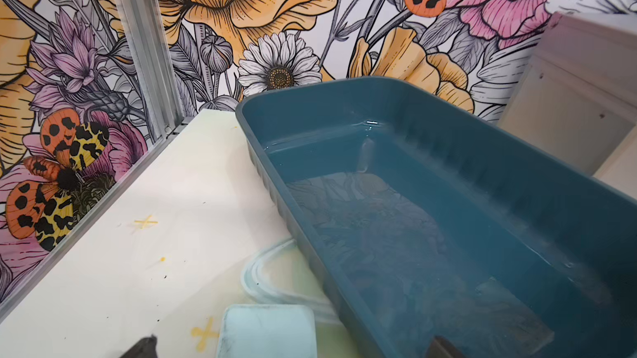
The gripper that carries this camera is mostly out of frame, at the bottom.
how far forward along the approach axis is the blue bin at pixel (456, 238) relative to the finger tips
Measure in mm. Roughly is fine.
165 mm
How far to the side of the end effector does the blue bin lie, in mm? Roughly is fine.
159 mm to the right
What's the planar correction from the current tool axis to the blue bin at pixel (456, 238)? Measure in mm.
159 mm to the right, 70 mm down
